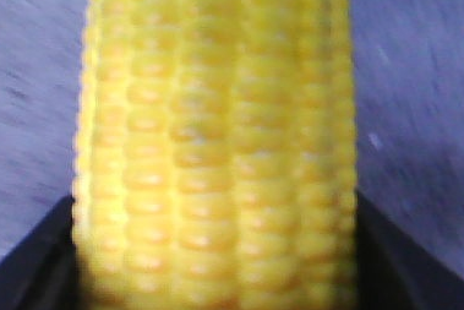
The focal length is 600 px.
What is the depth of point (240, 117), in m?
0.093
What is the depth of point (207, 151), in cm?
9.1
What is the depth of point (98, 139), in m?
0.097
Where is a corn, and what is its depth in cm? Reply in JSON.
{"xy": [217, 179], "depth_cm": 9.1}
